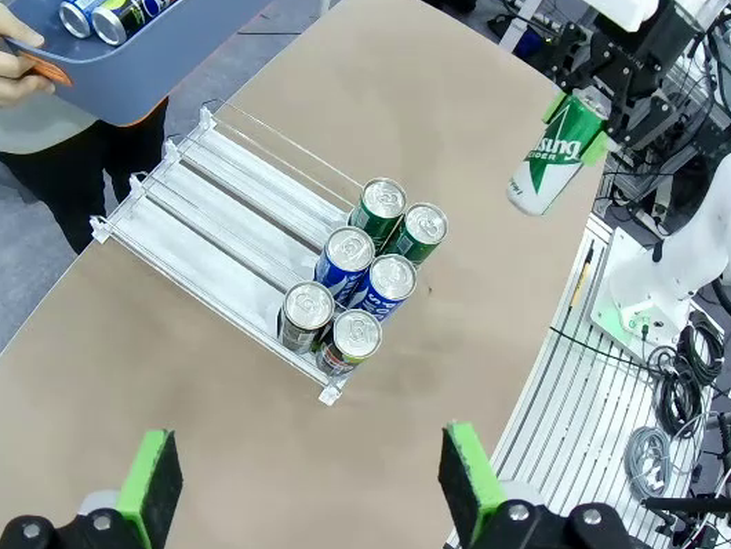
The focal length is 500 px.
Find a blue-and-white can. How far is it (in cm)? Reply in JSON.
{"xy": [346, 255], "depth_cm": 50.8}
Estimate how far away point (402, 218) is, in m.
0.545
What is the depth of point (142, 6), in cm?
44.7
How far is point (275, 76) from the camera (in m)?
0.762
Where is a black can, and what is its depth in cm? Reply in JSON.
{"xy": [135, 4], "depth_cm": 44.1}
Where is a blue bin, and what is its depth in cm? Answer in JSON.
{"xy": [120, 83], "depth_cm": 39.7}
